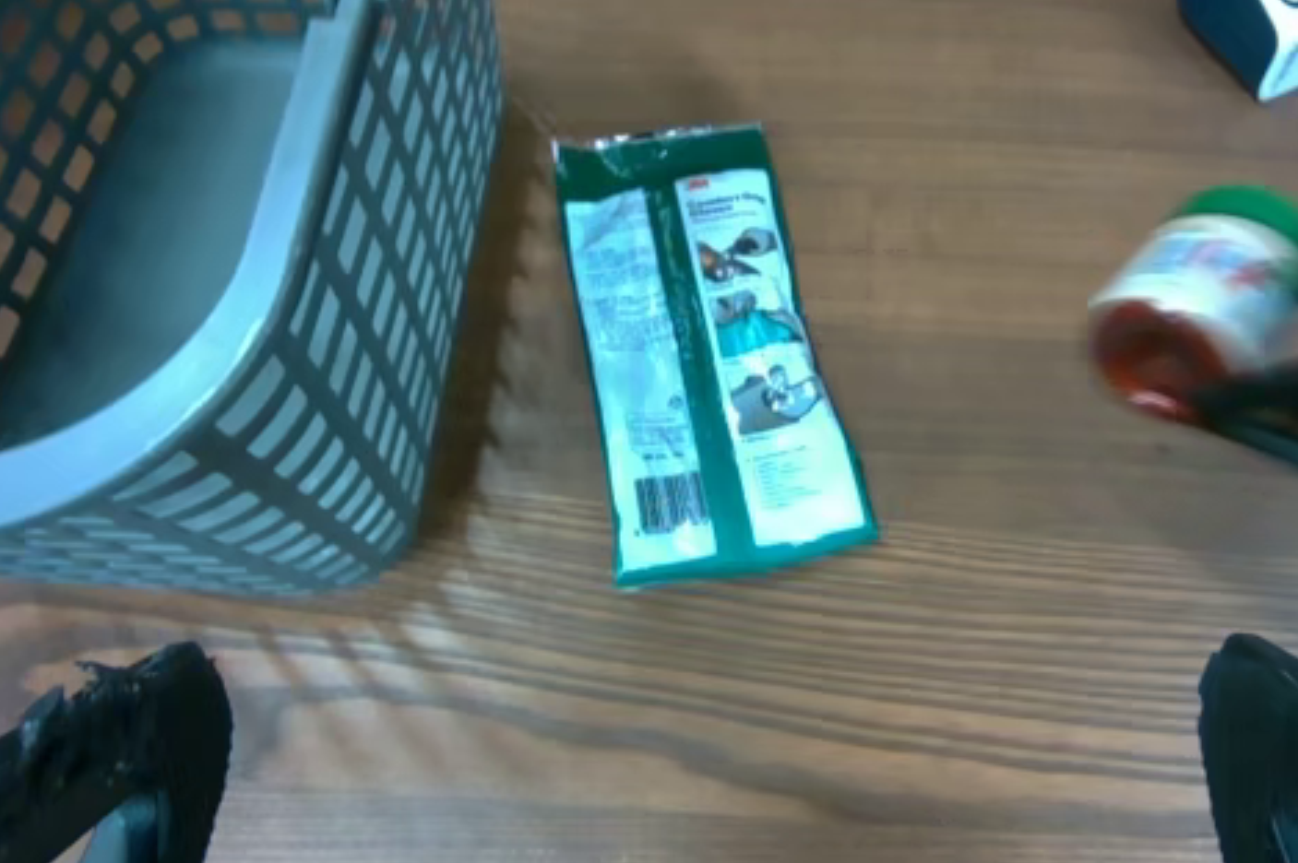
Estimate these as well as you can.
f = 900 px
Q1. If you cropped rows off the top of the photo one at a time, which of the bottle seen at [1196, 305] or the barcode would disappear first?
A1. The bottle.

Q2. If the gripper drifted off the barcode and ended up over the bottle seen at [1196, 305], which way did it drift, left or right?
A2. Right.

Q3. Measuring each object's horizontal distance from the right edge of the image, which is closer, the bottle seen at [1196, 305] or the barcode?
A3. The bottle.

